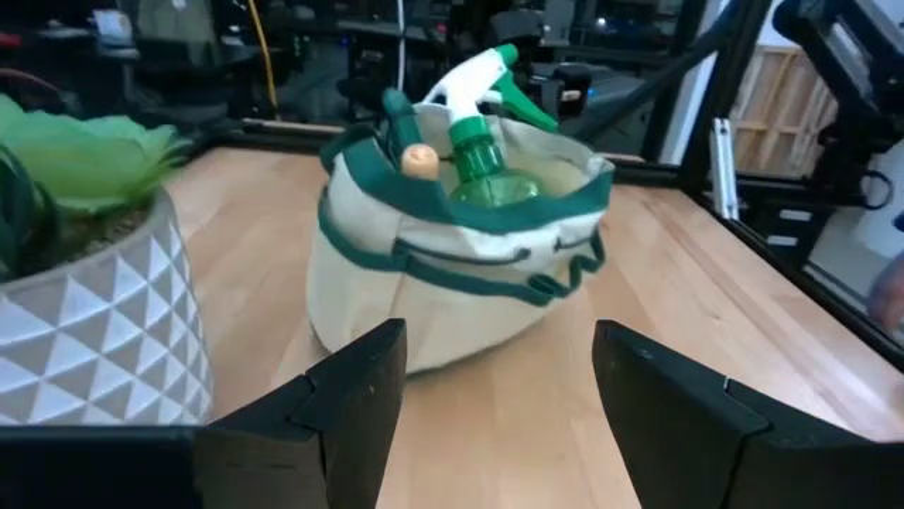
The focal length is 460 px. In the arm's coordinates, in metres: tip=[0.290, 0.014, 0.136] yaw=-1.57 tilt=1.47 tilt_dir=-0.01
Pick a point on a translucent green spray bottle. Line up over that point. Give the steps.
Translucent green spray bottle: at (488, 149)
Spot straight below the gripper: below the image
Gap right in the image ≈ 0.012 m
Gap up in the image ≈ 0.238 m
Image right, in the arm's axes = (cos(yaw), sin(yaw)) = (cos(-1.57), sin(-1.57)) = (0.001, -1.000)
Image up, in the arm's axes = (-sin(yaw), cos(yaw)) = (1.000, 0.001)
Move = gap right · image right + gap up · image up = 0.012 · (0.001, -1.000) + 0.238 · (1.000, 0.001) = (0.238, -0.012) m
New position = tip + move = (0.290, 0.014) + (0.238, -0.012) = (0.528, 0.002) m
Distance to move = √(0.238² + (-0.012)²) = 0.238 m
Lined up before moving (within 0.02 m)? 0.238 ≥ 0.02, so no
